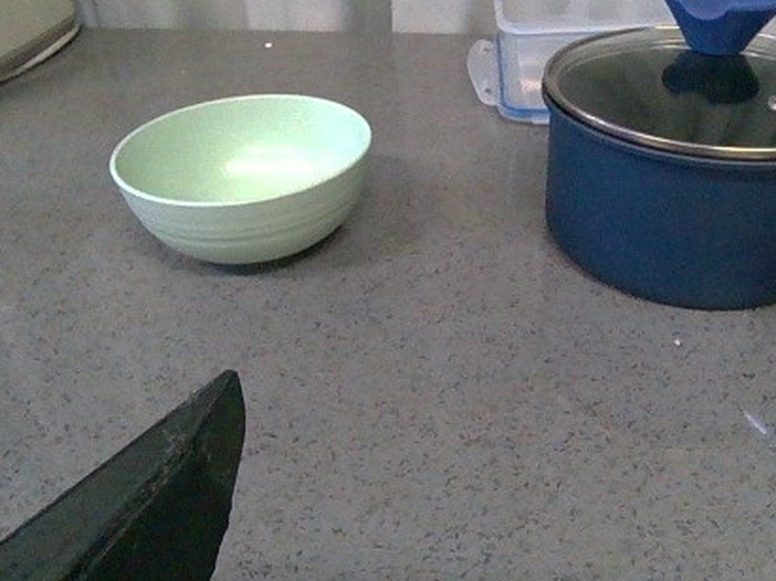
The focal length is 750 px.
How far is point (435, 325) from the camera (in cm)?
35.0
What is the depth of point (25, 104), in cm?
59.5
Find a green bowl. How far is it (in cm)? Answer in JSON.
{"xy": [246, 178], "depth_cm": 44.8}
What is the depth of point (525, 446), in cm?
28.7
